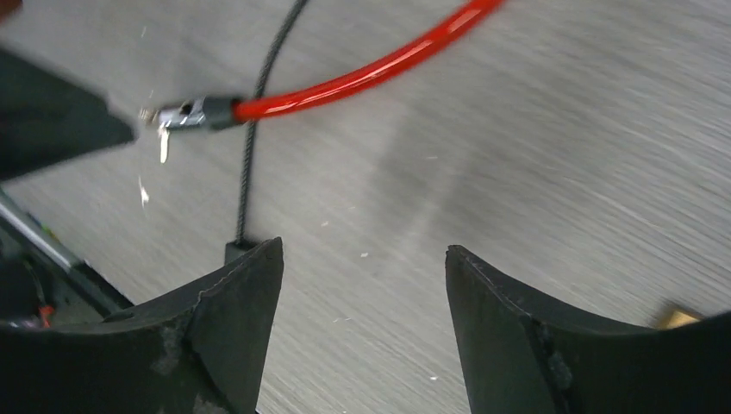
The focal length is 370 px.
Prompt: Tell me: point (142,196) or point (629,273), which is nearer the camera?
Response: point (629,273)

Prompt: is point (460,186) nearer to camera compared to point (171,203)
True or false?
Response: True.

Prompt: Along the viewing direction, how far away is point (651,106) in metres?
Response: 0.187

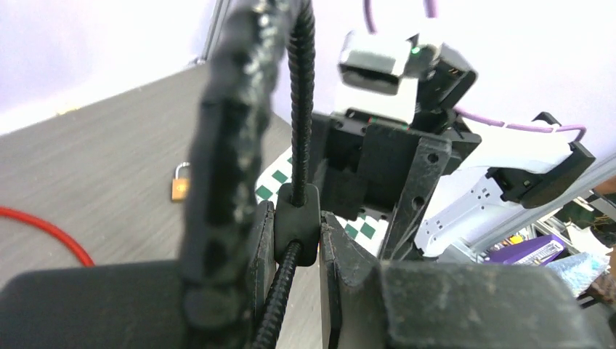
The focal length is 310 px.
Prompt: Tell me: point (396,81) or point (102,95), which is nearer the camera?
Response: point (396,81)

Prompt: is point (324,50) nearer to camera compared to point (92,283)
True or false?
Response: False.

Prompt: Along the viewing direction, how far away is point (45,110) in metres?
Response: 0.616

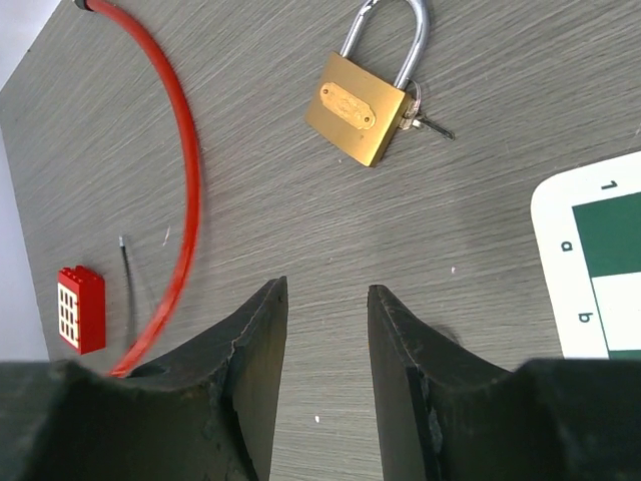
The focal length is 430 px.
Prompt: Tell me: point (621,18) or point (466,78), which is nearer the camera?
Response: point (621,18)

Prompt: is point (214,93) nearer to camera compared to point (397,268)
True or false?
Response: False.

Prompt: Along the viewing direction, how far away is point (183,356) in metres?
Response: 0.084

